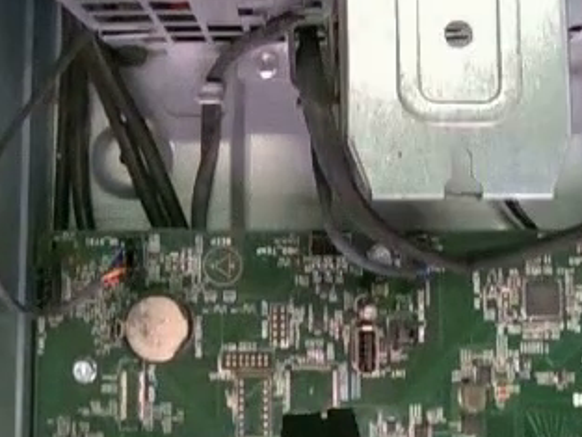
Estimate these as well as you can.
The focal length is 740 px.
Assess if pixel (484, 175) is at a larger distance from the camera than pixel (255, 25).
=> no
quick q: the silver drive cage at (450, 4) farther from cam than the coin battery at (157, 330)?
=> no
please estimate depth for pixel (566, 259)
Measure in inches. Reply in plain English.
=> Its depth is about 9.5 inches.
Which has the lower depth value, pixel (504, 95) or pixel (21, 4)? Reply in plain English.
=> pixel (504, 95)
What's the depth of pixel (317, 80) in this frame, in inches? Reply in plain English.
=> About 6.8 inches.
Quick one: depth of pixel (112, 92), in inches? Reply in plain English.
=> I'd say 9.6 inches.
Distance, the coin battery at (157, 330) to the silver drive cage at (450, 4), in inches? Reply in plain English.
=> That's roughly 5.3 inches.
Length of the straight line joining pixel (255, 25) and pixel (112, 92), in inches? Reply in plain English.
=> They're about 2.2 inches apart.
